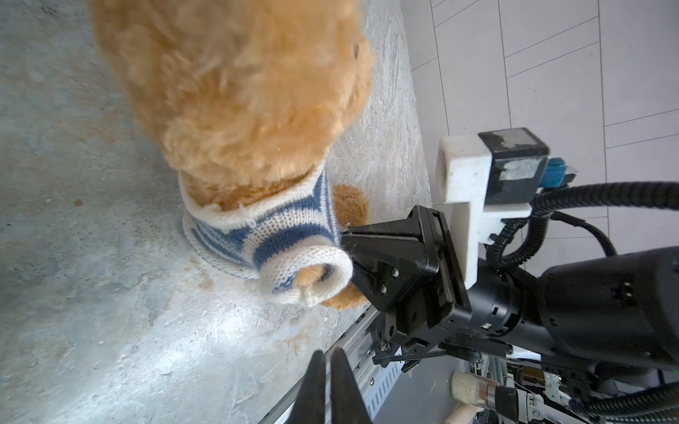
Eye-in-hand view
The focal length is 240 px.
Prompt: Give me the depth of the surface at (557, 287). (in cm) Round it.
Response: Roughly 16 cm from the viewpoint.

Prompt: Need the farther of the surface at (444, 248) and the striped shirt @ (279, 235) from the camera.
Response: It's the surface at (444, 248).

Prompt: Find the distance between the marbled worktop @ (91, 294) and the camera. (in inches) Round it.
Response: That's 6 in.

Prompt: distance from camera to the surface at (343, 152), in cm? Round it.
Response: 35 cm, roughly.

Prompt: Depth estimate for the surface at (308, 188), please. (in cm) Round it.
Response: About 9 cm.

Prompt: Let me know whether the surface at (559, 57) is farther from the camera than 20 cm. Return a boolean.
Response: True

